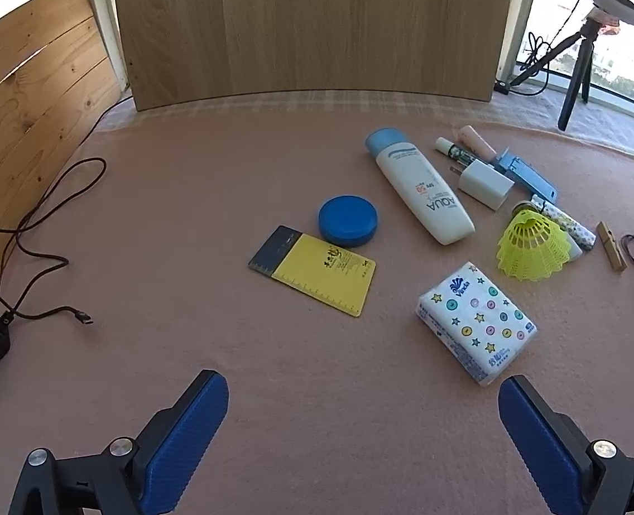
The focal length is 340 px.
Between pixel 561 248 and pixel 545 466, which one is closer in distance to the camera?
pixel 545 466

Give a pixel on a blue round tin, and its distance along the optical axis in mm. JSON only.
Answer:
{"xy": [347, 220], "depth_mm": 282}

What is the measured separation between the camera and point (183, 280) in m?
0.275

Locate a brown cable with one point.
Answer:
(20,230)

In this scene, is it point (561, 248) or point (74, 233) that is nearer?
point (561, 248)

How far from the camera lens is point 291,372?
0.737 feet

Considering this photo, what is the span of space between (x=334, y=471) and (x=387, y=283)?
0.143m

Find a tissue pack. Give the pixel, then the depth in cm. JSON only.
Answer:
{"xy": [478, 321], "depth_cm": 20.5}

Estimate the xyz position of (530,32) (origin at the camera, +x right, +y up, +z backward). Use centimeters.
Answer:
(32.2, 37.2, -38.3)

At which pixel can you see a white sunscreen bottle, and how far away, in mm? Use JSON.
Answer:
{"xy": [420, 184], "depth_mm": 285}

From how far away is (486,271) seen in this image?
25.9 cm

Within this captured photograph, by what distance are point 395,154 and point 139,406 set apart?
306 millimetres

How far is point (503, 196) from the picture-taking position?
28.0 centimetres

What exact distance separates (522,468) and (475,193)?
24.5cm

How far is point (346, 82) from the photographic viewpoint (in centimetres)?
43.6

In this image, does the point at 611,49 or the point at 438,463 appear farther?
the point at 611,49

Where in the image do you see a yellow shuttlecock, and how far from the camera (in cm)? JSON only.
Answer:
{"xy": [532, 244], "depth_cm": 23.6}

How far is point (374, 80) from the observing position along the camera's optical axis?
1.406 feet

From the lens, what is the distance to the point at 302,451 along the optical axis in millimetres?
193

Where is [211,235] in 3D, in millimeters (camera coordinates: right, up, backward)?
(-96, 20, -301)

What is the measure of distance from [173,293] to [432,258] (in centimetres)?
21.6

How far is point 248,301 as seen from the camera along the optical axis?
25.9 cm

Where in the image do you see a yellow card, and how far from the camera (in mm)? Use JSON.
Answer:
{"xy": [314, 268], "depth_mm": 271}
